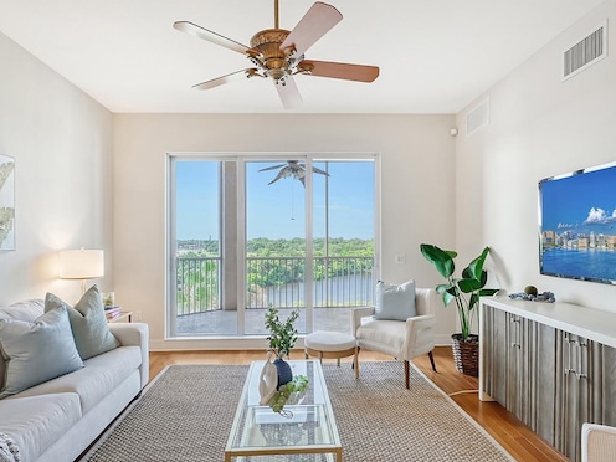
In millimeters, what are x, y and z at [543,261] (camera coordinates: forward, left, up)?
(3087, -1824, -239)

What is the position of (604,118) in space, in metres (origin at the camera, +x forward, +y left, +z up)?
(2.55, -1.87, 0.71)

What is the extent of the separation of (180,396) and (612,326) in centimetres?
308

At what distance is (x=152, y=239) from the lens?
4657 mm

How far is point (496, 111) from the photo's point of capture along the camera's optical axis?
3.92 meters

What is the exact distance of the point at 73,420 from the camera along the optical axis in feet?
6.91

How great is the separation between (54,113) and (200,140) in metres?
1.59

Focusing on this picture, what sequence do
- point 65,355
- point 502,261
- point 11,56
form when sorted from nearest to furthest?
point 65,355, point 11,56, point 502,261

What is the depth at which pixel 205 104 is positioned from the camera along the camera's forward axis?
4.39 meters

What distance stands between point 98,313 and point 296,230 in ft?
8.21

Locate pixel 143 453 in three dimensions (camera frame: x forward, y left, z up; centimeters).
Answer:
(239, 104, -140)

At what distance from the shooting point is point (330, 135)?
189 inches

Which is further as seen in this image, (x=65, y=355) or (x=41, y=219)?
(x=41, y=219)

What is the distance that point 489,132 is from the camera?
405 cm

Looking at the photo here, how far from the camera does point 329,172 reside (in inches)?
194

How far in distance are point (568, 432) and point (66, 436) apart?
282cm

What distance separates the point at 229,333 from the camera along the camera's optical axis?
4.84m

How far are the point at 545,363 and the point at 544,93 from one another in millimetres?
2064

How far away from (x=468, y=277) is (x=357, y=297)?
4.77ft

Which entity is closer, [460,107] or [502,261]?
[502,261]

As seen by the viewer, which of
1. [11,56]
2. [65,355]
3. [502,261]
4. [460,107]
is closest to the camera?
[65,355]

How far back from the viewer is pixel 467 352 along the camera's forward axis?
3844 millimetres

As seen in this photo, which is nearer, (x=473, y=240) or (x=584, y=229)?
(x=584, y=229)
